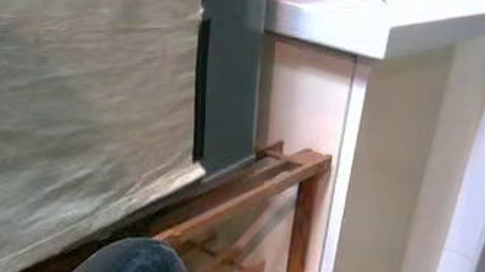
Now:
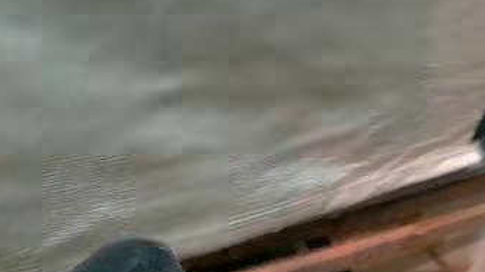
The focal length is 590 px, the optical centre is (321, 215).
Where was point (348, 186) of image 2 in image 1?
[105, 210]
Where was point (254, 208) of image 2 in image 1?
[33, 240]
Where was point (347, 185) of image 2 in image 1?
[103, 210]
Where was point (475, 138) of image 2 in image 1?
[195, 159]
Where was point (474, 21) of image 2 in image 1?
[153, 83]
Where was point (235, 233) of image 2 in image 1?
[25, 260]
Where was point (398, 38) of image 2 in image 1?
[99, 106]
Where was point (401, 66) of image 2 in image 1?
[110, 123]
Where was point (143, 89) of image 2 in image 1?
out of view
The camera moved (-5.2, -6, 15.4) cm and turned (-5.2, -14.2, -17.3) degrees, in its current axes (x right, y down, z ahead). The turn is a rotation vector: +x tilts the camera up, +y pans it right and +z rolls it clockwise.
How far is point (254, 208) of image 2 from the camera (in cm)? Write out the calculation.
Same point in image 1: (33, 240)
Lens distortion: small
Corrected for the turn = (33, 240) rotated by (5.2, 14.2, 17.3) degrees = (207, 128)
Parallax in y = 128 - 208 = -80 px
Pixels from centre = 128 - 215 = -87 px
Depth = (focal length × move down - pixels from centre × move ahead) / parallax = (590 × (-6) - (-87) × 15.4) / (-80) = (-3540 - (-1339.8)) / (-80) = -2200.2 / (-80) = 27.5 cm
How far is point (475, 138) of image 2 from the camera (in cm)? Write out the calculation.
Same point in image 1: (195, 159)
Lens distortion: small
Corrected for the turn = (195, 159) rotated by (5.2, 14.2, 17.3) degrees = (371, 93)
Parallax in x = 371 - 475 = -104 px
Pixels from centre = 371 - 321 = 50 px
Depth = (focal length × move right - pixels from centre × move ahead) / parallax = (590 × (-5.2) - 50 × 15.4) / (-104) = (-3068 - 770) / (-104) = -3838 / (-104) = 36.9 cm
